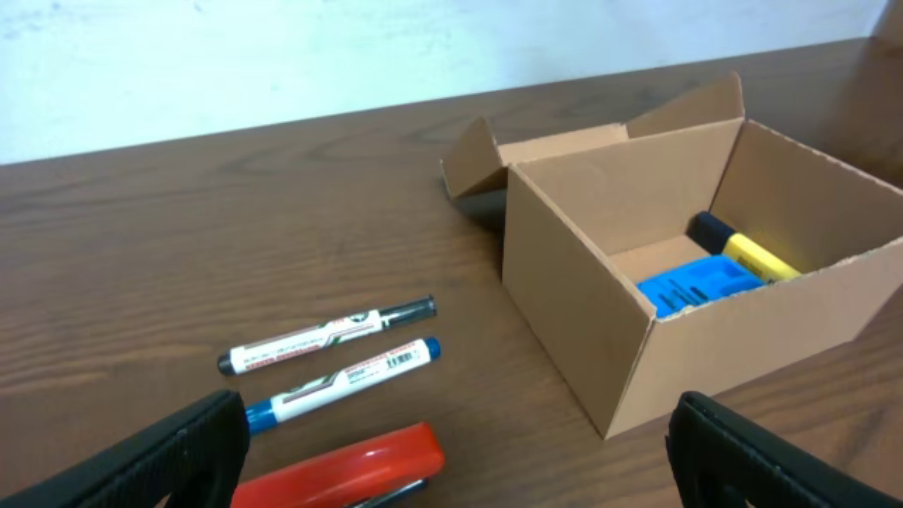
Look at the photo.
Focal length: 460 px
Claim one: the blue-capped marker at (377,369) sits left of the yellow highlighter at (716,237). Claim two: the blue-capped marker at (377,369) sits right of the yellow highlighter at (716,237). Which claim is true, the first claim or the second claim?
The first claim.
When the yellow highlighter at (716,237) is spotted before the blue-capped marker at (377,369) during a straight side-to-side glance across the photo, toward which side, left or right, is the glance moving?
Left.
